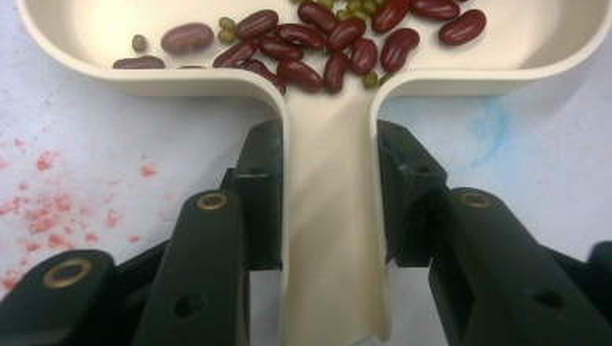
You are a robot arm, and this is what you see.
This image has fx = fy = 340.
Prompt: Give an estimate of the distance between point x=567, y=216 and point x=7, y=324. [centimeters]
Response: 13.9

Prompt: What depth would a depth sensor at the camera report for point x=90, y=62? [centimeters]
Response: 10.2

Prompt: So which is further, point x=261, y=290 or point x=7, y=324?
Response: point x=261, y=290

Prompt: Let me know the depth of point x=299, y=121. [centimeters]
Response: 10.3

